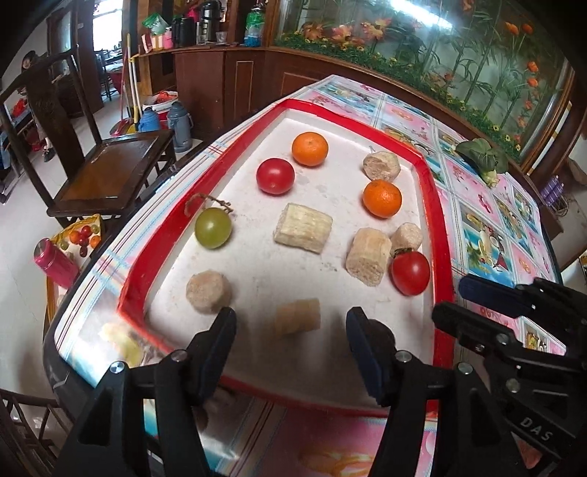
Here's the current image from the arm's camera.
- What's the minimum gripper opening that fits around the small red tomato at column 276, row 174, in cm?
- 3.0 centimeters, roughly.
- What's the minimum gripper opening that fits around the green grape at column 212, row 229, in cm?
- 2.6 centimeters, roughly.
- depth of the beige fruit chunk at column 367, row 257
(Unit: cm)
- Estimated at 14.0 centimeters.
